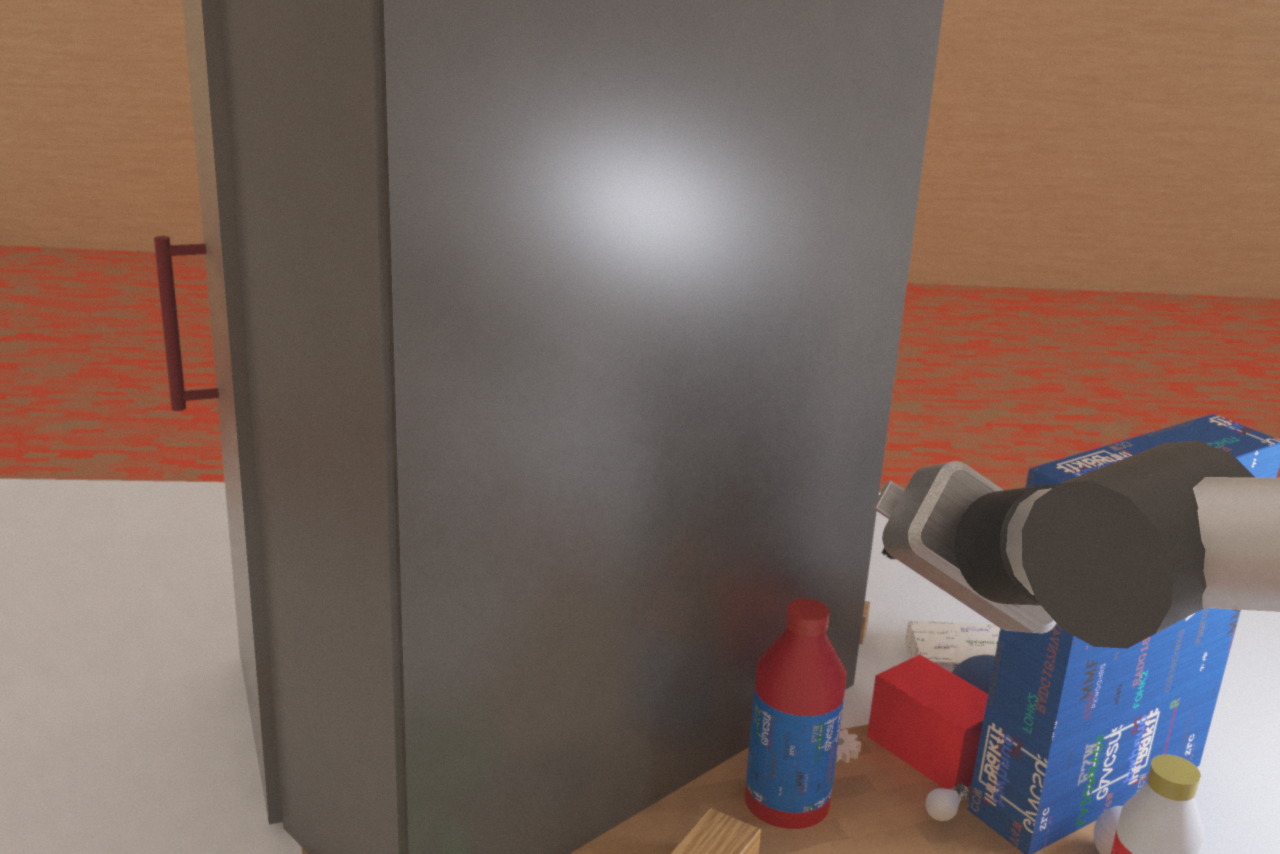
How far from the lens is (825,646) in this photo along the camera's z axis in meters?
0.934

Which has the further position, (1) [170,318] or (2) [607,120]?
(1) [170,318]

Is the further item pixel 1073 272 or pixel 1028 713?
pixel 1073 272

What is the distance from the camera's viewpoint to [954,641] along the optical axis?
1.171 meters

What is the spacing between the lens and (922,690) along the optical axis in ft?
3.399

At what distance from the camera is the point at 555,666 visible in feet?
2.814

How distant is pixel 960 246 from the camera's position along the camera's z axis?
4.476 meters

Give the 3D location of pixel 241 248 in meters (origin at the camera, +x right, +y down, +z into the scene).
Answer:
(-0.236, -0.106, 0.772)

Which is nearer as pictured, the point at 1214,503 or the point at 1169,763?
the point at 1214,503

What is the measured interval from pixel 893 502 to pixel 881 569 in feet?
2.096

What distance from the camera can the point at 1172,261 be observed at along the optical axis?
4506 millimetres

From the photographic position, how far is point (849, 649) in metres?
1.122

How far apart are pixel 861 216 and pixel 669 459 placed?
9.05 inches

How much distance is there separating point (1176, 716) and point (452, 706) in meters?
0.570

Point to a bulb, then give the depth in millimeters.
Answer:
[945,802], 974 millimeters

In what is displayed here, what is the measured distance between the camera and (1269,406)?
141.29 inches

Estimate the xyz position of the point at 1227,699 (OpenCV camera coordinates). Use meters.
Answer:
(0.519, 0.241, 1.153)

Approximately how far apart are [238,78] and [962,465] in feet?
1.474
